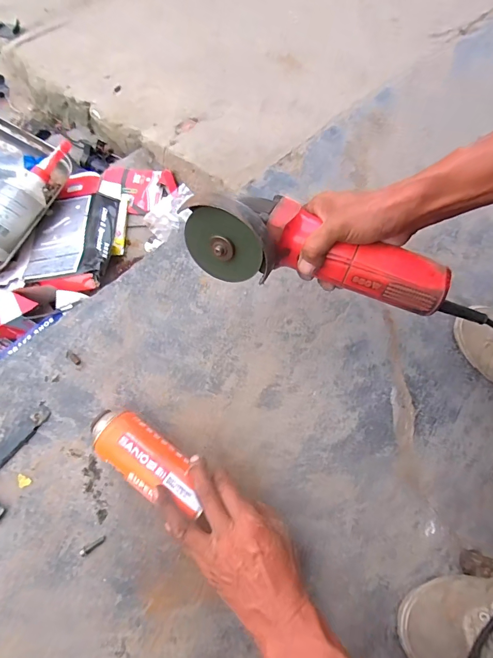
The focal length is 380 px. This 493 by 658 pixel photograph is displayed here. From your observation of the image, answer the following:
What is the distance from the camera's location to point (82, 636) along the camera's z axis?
408mm

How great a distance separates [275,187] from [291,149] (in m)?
0.105

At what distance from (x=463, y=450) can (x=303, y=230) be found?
0.352m

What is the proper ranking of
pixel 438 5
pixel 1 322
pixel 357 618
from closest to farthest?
1. pixel 357 618
2. pixel 1 322
3. pixel 438 5

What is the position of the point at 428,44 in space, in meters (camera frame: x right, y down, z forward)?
(0.398, -0.621, 0.835)

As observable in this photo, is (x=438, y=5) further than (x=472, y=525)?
Yes

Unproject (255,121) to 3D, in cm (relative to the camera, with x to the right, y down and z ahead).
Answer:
(1.8, -41.1, 75.6)

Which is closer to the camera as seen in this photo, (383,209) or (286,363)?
(383,209)

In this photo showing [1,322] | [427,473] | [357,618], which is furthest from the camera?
[1,322]

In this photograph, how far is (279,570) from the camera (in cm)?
36.1

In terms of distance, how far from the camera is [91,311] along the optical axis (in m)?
0.544

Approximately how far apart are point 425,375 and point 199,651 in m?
0.425

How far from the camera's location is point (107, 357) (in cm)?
52.2

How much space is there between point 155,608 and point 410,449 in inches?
13.87

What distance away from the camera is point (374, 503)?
0.464 metres

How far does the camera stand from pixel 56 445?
47.9cm

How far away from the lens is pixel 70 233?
685 mm

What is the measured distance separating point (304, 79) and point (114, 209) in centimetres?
47.8

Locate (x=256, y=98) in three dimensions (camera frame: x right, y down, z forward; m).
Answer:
(0.020, -0.472, 0.782)

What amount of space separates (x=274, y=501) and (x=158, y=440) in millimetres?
159

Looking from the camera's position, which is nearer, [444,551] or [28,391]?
[444,551]

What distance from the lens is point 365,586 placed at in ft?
1.420

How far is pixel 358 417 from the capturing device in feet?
1.651
